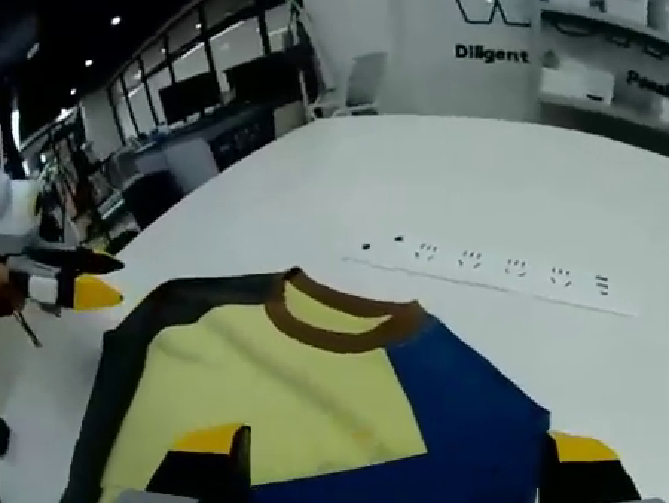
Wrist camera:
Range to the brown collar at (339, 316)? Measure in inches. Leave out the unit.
9.3
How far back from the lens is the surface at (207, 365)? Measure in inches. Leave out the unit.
8.9
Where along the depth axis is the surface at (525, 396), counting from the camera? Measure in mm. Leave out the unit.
148
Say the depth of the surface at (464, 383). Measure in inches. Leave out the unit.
6.6
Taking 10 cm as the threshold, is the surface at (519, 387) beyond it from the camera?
yes
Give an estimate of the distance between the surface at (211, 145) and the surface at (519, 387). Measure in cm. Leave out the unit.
207.4
